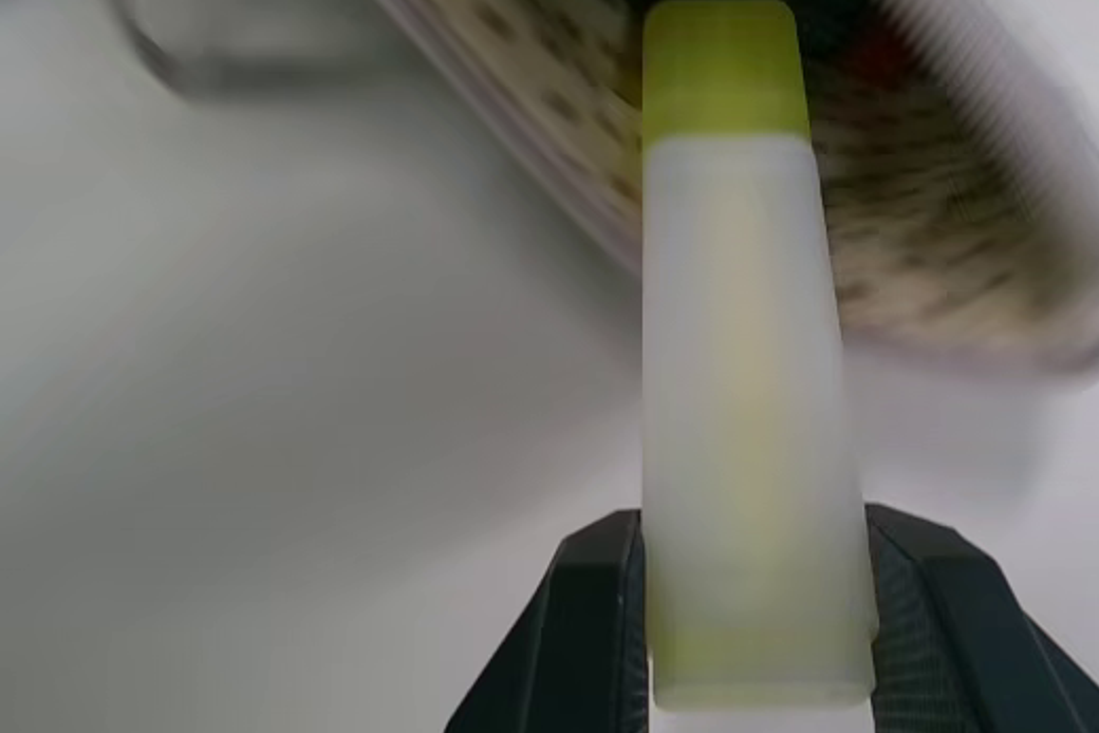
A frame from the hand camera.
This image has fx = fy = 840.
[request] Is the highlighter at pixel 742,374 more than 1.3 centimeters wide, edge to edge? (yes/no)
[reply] yes
